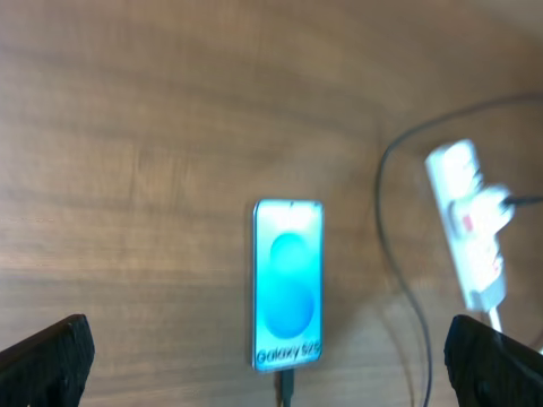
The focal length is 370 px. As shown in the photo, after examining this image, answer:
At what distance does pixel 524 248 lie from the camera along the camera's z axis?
0.528 metres

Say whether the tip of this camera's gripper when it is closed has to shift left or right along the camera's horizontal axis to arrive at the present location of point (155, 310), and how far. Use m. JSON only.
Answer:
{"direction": "left", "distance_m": 0.089}

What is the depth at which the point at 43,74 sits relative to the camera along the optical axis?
256mm

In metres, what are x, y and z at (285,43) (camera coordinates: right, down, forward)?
(0.014, -0.154, 0.353)

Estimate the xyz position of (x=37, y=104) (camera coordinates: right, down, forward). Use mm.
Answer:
(-162, -69, 253)

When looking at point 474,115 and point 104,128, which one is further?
point 474,115

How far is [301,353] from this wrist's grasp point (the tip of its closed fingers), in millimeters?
258

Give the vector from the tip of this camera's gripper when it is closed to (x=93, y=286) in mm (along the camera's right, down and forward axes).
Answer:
(-127, 26, 167)

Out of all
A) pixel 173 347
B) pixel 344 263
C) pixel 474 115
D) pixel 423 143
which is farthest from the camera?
pixel 474 115

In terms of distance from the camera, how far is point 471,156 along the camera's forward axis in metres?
0.437

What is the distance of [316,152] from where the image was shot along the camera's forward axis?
362 millimetres

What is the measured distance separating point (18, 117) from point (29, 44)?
0.052m

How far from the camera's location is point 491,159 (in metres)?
0.501

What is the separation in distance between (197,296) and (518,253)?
0.472m

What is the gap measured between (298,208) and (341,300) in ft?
0.348

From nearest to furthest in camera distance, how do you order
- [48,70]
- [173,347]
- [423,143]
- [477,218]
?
1. [48,70]
2. [173,347]
3. [477,218]
4. [423,143]

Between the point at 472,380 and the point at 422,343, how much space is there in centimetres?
37.5

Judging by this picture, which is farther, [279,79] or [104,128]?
[279,79]

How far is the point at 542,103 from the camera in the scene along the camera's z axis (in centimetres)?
57.6

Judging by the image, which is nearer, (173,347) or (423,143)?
(173,347)

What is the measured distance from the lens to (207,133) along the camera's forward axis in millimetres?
310

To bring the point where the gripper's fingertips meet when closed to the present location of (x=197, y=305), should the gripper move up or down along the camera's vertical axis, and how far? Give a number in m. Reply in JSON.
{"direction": "down", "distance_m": 0.049}

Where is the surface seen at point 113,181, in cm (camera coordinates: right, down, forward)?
(-11.8, -1.6, 27.3)

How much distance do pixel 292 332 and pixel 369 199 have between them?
0.527 ft

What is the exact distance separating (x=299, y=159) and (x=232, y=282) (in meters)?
0.130

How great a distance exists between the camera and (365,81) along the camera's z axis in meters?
0.399

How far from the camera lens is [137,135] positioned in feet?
0.929
